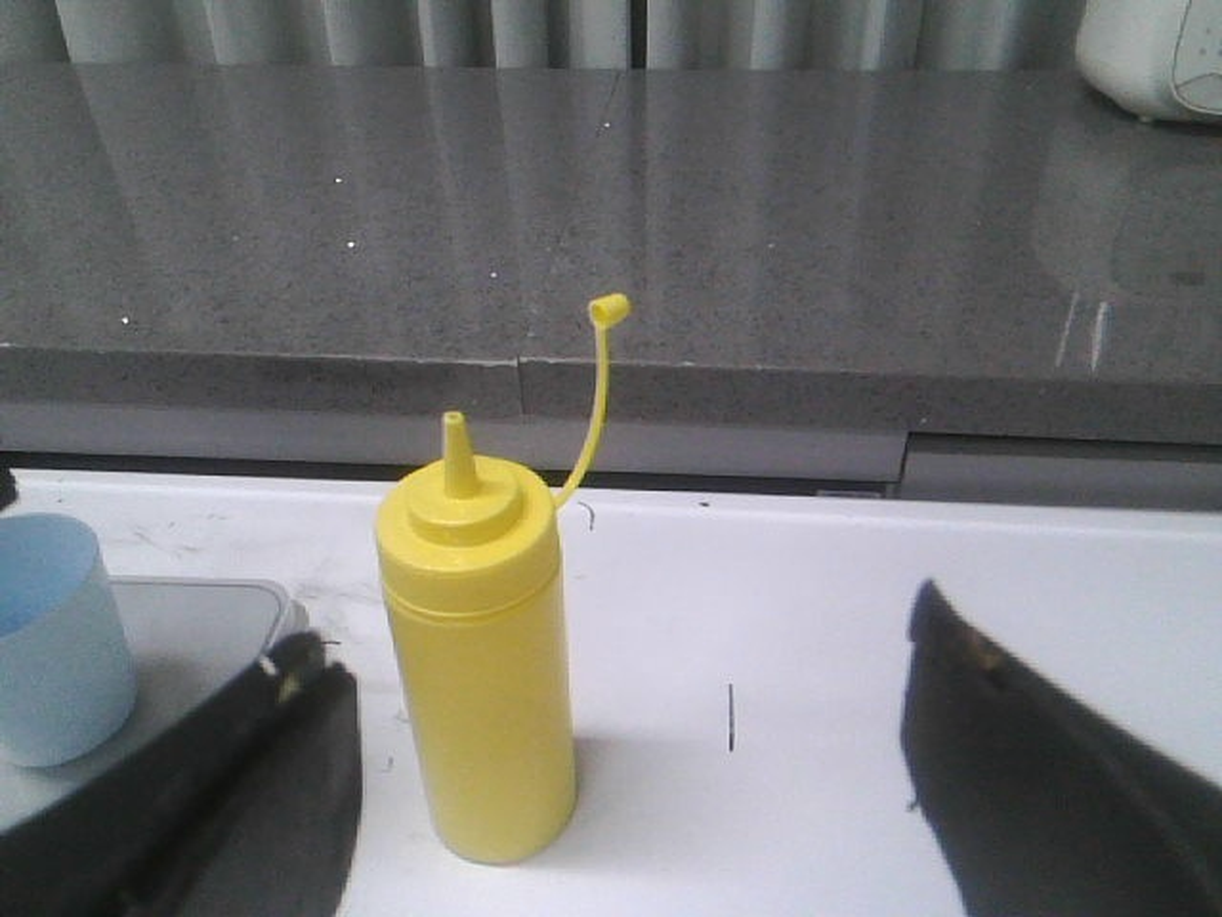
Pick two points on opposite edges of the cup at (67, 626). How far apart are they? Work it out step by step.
Actual size: about 9.5 cm
Endpoints: (67, 516), (67, 759)
Size in pixels = 759 - 516 = 243 px
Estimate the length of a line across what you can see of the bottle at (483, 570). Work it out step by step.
Actual size: about 6.0 cm
Endpoints: (380, 559), (560, 579)
Size in pixels = sqrt((560 - 380)^2 + (579 - 559)^2) = 181 px
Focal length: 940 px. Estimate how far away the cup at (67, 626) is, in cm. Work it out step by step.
Distance from the camera = focal length * actual size / size in pixels = 940 * 9.5 / 243 = 36.7 cm
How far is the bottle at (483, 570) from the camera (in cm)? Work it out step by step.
Distance from the camera = focal length * actual size / size in pixels = 940 * 6.0 / 181 = 31.2 cm
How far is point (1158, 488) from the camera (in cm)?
55.1
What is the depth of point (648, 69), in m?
1.03
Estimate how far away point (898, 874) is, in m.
0.38
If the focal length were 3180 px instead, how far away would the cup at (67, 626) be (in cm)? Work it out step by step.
Distance from the camera = focal length * actual size / size in pixels = 3180 * 9.5 / 243 = 124.3 cm
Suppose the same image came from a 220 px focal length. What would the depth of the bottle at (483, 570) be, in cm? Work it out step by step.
Distance from the camera = focal length * actual size / size in pixels = 220 * 6.0 / 181 = 7.3 cm
